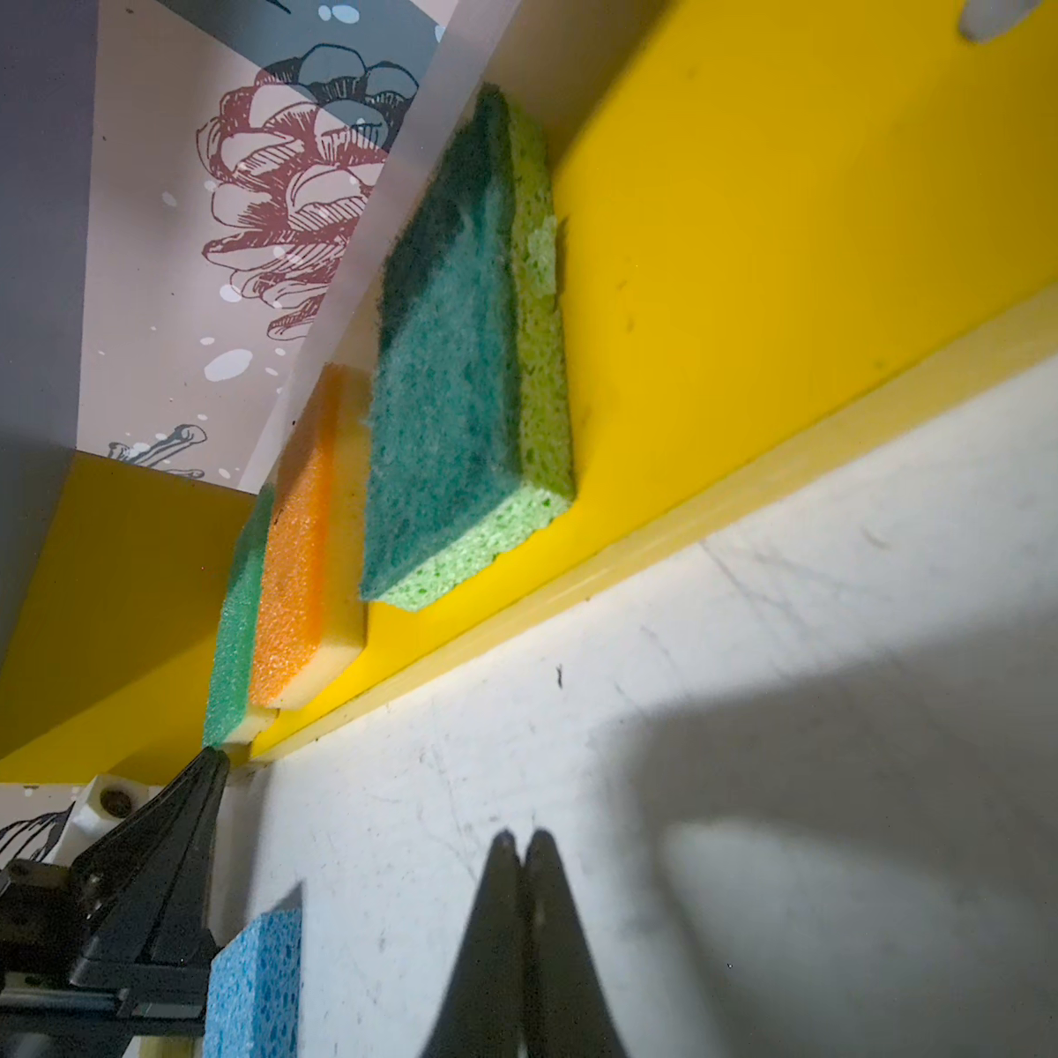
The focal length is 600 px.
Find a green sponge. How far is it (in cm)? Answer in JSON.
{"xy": [470, 472], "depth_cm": 11.8}
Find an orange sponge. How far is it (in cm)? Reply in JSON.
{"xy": [311, 619], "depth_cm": 19.4}
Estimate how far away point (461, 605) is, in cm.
14.9
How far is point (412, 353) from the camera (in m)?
0.159
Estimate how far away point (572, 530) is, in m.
0.118
